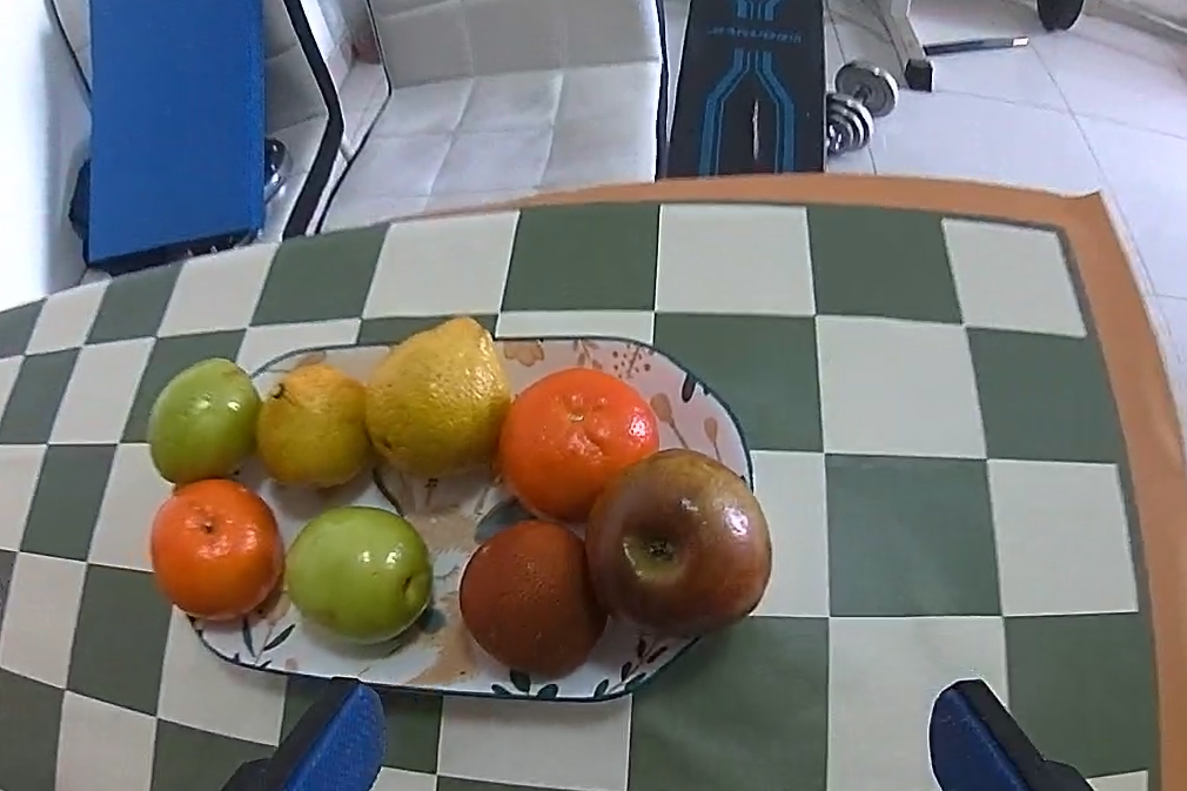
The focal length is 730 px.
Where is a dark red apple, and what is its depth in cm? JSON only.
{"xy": [678, 538], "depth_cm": 22.2}
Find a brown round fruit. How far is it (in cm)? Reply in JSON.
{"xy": [532, 596], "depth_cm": 24.3}
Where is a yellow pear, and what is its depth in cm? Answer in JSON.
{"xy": [438, 396], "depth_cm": 26.9}
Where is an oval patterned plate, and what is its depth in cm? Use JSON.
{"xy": [308, 657], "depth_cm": 27.2}
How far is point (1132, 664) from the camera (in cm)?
26.9
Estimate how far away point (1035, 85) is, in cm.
144.3
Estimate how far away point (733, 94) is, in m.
1.226
